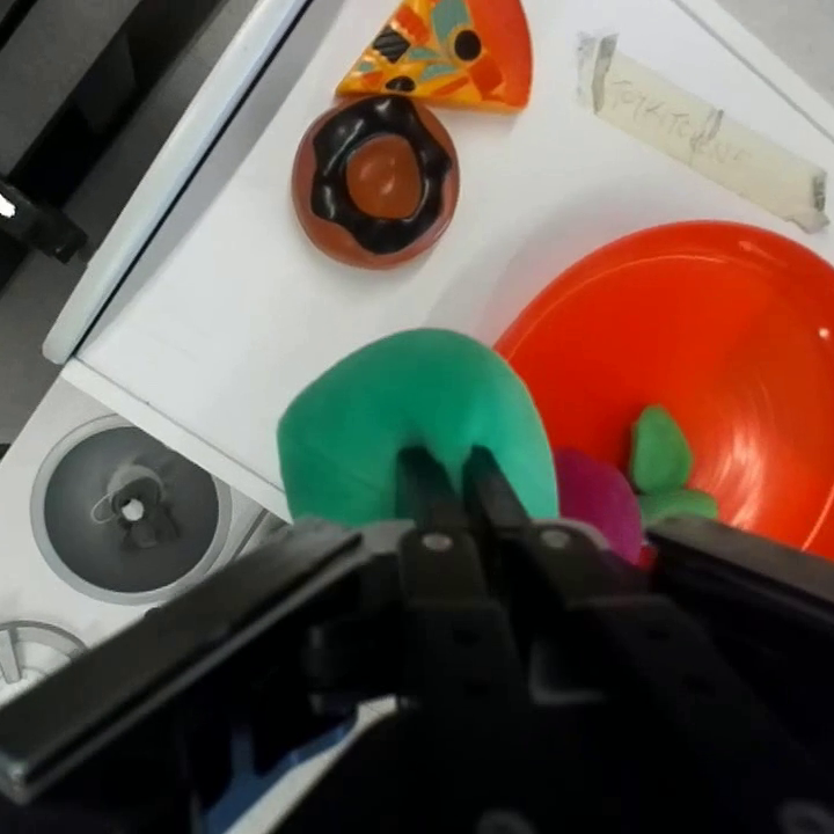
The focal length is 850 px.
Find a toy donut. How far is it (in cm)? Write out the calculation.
Pixel: (379, 183)
Opposite edges: (375, 96), (375, 269)
Apparent size = 269 − 96 = 173 px
True size ≈ 5.8 cm
Distance from the camera = focal length × true size / apparent size = 850 × 5.8 / 173 = 28.5 cm
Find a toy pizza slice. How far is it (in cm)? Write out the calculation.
Pixel: (452, 59)
Opposite edges: (360, 56), (531, 56)
Apparent size = 531 − 360 = 171 px
True size ≈ 6.1 cm
Distance from the camera = focal length × true size / apparent size = 850 × 6.1 / 171 = 30.3 cm
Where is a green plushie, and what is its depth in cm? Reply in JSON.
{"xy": [417, 395], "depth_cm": 17.4}
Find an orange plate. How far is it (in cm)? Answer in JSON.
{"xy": [782, 383], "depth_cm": 34.7}
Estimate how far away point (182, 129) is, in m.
0.256
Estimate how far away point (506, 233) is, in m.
0.327
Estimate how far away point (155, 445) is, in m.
0.740
